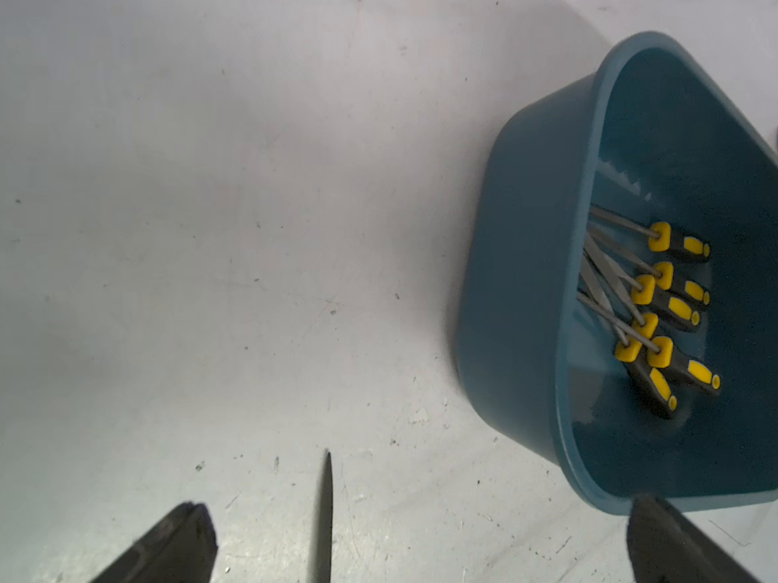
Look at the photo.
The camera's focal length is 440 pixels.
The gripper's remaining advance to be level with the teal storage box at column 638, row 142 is 16.5 centimeters.
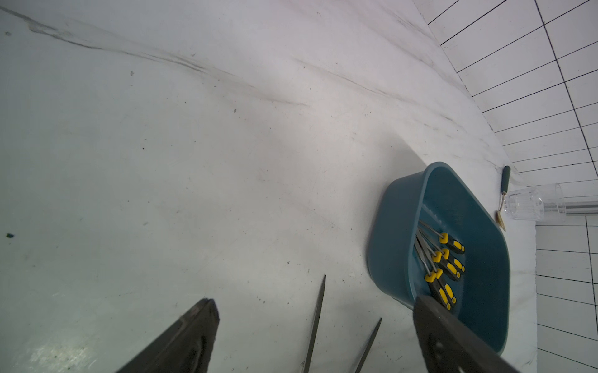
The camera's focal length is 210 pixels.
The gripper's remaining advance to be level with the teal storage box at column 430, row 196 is 20.1 centimeters.
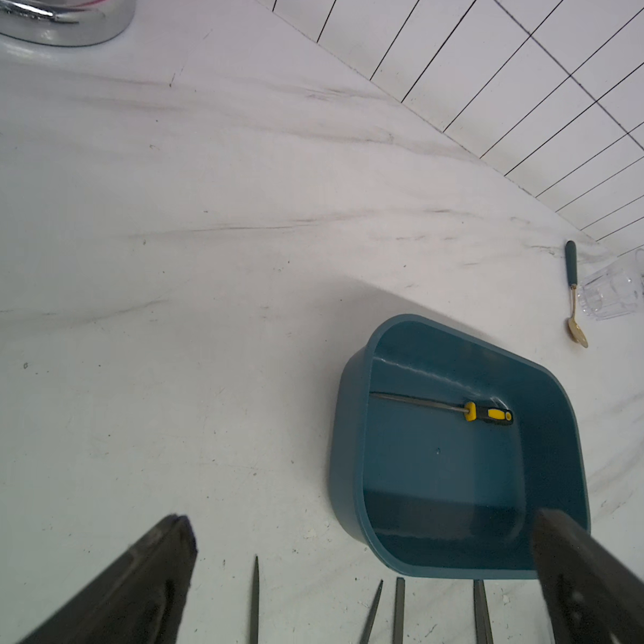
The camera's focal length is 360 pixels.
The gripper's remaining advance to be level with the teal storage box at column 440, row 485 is 16.6 centimeters.
